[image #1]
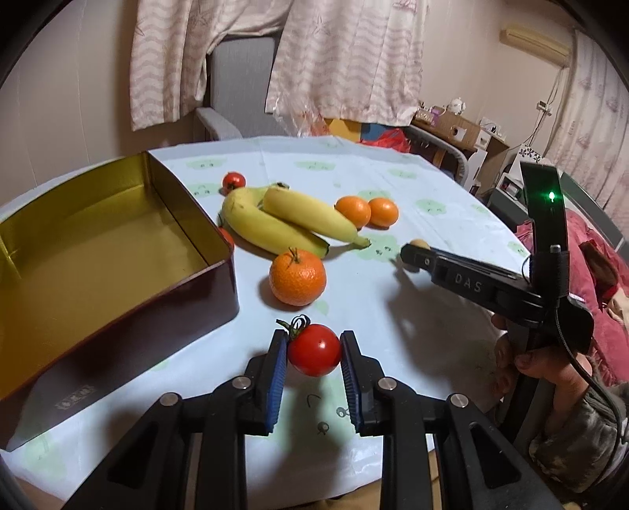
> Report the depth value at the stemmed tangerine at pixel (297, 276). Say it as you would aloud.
Six inches.
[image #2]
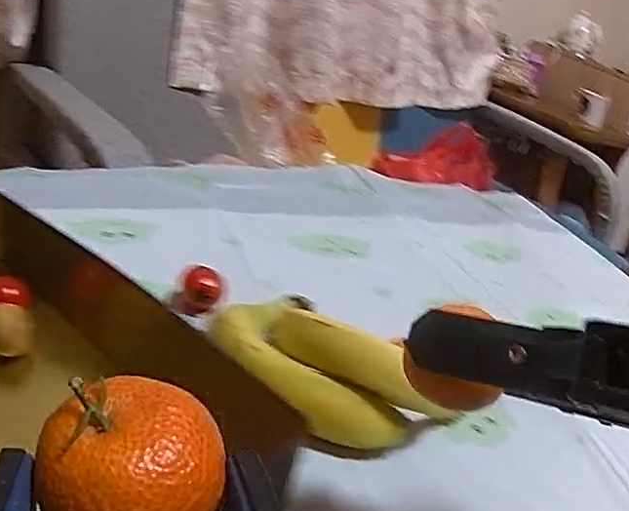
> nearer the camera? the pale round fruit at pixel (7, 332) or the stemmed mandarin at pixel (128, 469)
The stemmed mandarin.
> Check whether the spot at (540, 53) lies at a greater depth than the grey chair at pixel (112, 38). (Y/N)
Y.
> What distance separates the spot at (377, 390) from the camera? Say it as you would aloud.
Eleven inches.
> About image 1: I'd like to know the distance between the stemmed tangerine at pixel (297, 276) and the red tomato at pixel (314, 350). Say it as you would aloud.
Two inches.
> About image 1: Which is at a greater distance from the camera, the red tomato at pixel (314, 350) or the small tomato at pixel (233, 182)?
The small tomato.
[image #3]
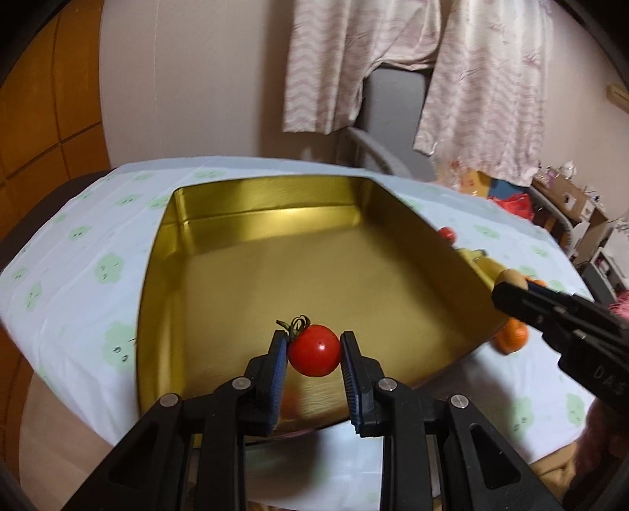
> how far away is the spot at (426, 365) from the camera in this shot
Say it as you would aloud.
Seven inches.
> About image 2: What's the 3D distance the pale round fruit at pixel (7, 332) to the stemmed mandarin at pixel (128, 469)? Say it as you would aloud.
Eight inches.
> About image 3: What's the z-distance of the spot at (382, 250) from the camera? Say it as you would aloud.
Eleven inches.
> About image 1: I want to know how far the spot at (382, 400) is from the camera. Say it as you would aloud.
Three inches.
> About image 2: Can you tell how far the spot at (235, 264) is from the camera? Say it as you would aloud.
Seventeen inches.
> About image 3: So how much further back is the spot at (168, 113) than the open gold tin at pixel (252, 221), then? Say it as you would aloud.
Twenty-four inches.
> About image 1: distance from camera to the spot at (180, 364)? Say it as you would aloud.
Five inches.
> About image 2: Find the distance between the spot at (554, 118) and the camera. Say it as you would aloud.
Sixty-three inches.
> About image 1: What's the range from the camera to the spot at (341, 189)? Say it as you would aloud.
Thirteen inches.
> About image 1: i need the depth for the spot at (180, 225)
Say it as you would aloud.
Eight inches.
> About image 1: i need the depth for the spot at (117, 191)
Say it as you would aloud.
Ten inches.
